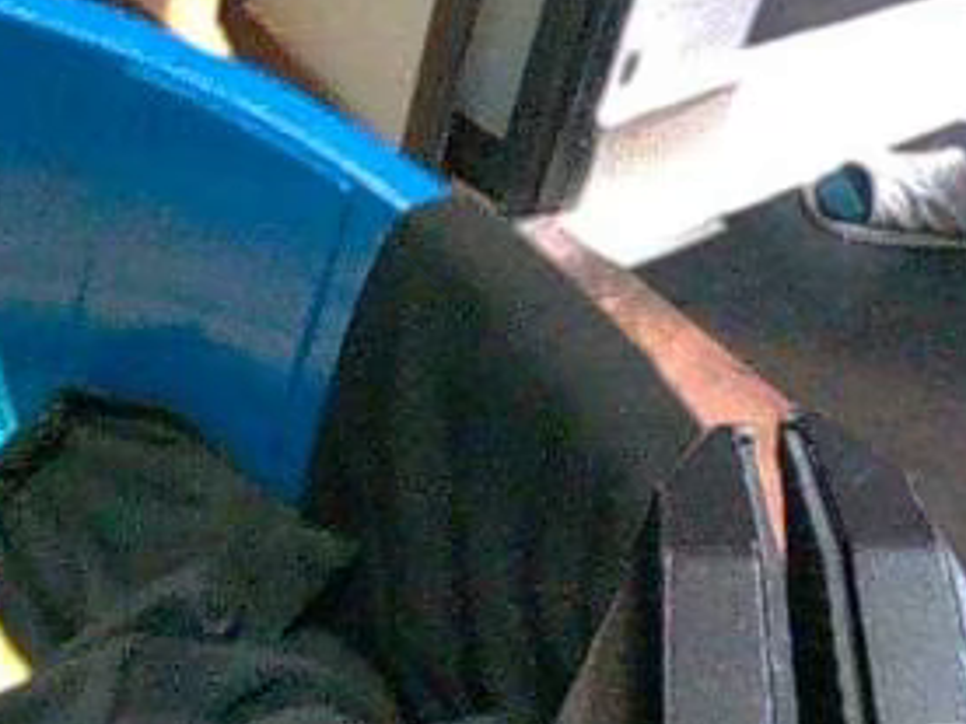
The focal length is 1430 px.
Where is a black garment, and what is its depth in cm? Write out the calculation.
Position in the image: (498, 442)
Edges: (378, 665), (569, 283)
Apparent size = sqrt((569 - 378)^2 + (665 - 283)^2) = 427 px
Physical size: about 7.5 cm
Distance = focal length * physical size / apparent size = 1430 * 7.5 / 427 = 25.1 cm
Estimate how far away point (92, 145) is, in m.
0.277
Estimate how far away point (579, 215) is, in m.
1.229
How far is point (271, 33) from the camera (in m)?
1.203
